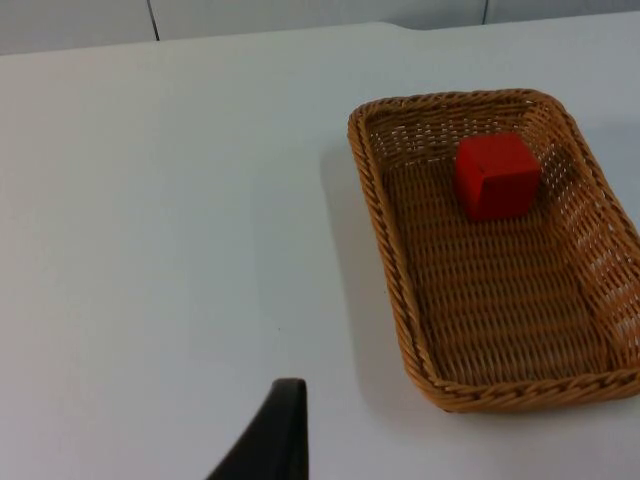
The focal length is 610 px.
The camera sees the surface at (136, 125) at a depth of 0.627m.
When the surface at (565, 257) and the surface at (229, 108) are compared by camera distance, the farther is the surface at (229, 108).
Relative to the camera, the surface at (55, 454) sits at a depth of 0.406m.
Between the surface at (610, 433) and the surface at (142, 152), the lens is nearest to the surface at (610, 433).
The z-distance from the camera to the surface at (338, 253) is 0.512m.
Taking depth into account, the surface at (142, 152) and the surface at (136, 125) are 0.045m apart.
